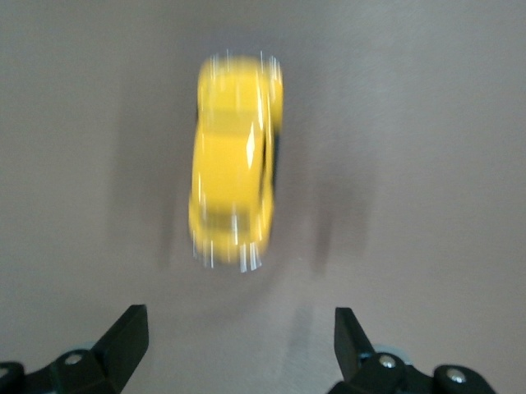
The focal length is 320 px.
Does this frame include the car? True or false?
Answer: true
